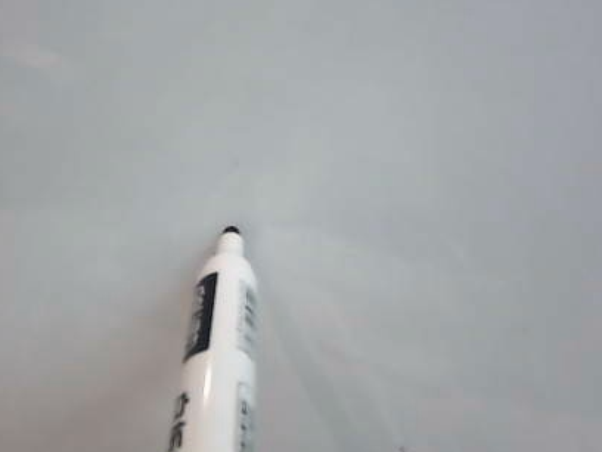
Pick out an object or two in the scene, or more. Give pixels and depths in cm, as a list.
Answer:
- pen [214, 392]: 11.4 cm

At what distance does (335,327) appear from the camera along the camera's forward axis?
17.7cm

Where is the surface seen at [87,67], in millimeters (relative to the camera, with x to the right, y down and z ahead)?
(-64, -48, 201)

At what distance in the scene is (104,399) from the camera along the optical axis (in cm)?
21.7

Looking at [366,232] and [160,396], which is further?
[160,396]

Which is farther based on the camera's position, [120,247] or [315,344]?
[120,247]

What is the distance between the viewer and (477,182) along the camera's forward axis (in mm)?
158

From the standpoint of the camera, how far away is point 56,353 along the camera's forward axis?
223 mm

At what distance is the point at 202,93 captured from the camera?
0.185m

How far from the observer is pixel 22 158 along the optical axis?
0.217 meters

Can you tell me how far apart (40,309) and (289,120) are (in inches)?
4.43

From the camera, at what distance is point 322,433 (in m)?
0.183

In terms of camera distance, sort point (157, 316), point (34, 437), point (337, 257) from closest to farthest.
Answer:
point (337, 257)
point (157, 316)
point (34, 437)

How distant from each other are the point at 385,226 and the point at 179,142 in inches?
2.54

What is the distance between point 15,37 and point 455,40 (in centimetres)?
13.8

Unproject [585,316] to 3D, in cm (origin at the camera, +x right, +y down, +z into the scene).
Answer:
(6.2, 2.0, 15.2)

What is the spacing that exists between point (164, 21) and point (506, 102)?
9.5 centimetres

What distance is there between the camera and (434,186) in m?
0.162
